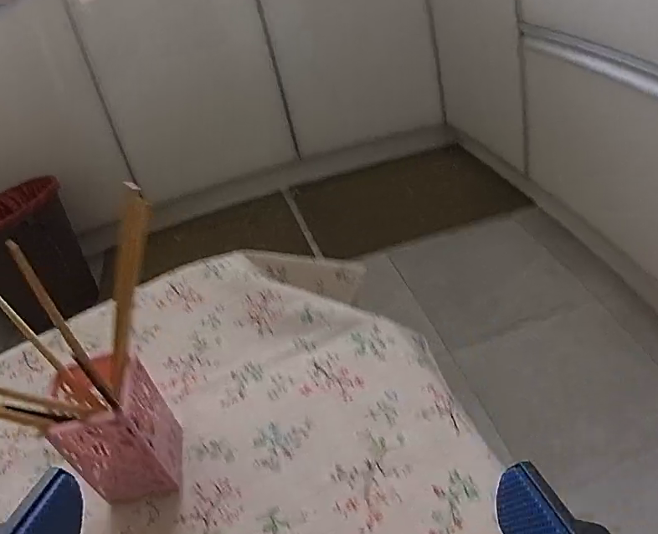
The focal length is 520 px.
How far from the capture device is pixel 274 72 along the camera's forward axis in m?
1.158

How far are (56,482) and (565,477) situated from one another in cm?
64.4

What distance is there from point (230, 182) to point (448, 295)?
655mm

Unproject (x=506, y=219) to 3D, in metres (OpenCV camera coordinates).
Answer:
(0.384, -0.108, 1.072)

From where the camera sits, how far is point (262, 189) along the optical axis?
1327mm

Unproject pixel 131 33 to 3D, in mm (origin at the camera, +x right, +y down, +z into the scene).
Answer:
(-425, -535, 1015)

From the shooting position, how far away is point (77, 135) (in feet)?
3.598

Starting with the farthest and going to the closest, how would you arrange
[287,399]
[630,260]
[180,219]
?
[180,219], [630,260], [287,399]

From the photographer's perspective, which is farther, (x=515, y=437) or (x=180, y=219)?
(x=180, y=219)

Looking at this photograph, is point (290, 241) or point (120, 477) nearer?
point (120, 477)

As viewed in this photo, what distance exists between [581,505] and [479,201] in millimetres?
752

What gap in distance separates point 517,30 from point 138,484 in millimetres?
938

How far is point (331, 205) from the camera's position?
1247 millimetres

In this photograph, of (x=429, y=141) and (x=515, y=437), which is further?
(x=429, y=141)

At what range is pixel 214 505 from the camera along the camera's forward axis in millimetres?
351

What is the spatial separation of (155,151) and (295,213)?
37.6 centimetres

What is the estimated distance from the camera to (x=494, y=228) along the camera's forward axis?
1054 millimetres

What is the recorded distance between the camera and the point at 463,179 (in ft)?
4.071

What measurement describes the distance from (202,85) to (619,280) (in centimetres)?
97.4

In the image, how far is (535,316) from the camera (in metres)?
0.822

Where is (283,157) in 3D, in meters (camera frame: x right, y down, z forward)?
(-0.112, -0.278, 1.289)

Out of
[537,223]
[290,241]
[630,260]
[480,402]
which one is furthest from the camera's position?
[290,241]

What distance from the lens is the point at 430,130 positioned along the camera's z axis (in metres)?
1.348
